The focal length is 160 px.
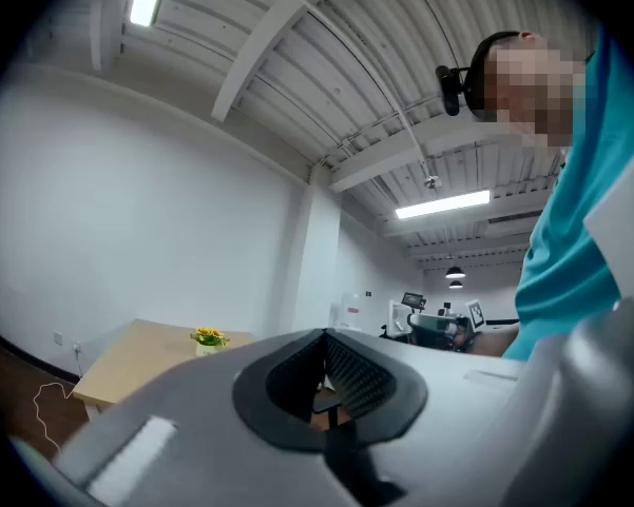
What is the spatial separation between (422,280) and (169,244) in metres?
6.598

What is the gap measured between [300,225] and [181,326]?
5.118ft

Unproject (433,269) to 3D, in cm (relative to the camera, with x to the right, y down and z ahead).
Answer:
(383.7, 52.6, 458.0)

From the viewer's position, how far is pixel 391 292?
146.68 inches

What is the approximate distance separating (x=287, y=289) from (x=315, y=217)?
2.909ft

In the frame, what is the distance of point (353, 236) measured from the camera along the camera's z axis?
278.0cm

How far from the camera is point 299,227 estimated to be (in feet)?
6.152

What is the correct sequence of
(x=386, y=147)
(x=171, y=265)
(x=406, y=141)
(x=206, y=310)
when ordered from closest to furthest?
(x=171, y=265) < (x=206, y=310) < (x=406, y=141) < (x=386, y=147)

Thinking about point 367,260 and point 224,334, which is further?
point 367,260

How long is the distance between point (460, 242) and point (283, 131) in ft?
16.163

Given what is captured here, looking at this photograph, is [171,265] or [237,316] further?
[237,316]

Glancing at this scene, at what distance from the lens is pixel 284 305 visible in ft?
5.437

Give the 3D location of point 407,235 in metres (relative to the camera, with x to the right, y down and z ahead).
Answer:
(2.434, -0.482, 3.925)

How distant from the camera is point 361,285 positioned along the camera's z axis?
2.808 m

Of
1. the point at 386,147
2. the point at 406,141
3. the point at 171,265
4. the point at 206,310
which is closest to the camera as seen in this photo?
the point at 171,265

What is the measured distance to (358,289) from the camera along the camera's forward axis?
8.941ft

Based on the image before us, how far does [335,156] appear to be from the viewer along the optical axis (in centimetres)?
194.1

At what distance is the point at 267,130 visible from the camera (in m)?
1.586

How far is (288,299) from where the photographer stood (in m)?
1.629

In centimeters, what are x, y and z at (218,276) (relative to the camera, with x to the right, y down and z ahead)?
(-87.3, 20.7, 128.2)

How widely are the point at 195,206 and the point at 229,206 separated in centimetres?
31.3

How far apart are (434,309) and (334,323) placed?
3979 mm
